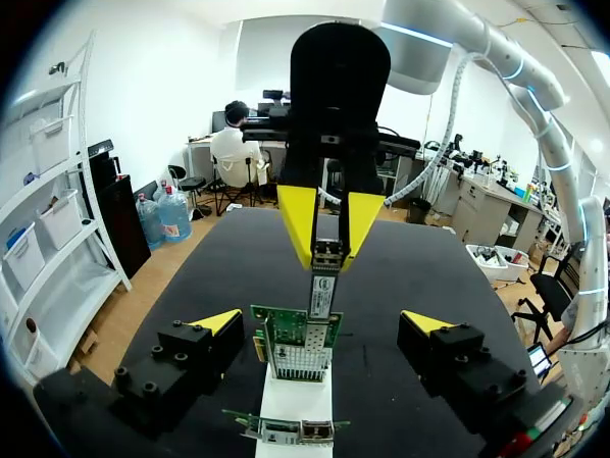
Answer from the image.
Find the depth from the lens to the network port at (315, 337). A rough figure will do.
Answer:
~6in.
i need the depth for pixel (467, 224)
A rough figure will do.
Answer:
~60in.
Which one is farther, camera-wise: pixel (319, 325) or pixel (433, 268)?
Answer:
Pixel (433, 268).
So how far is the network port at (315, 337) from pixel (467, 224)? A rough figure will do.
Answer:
~78in.
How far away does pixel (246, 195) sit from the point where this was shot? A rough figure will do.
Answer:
~100in.
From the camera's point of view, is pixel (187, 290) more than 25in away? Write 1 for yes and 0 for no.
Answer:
0
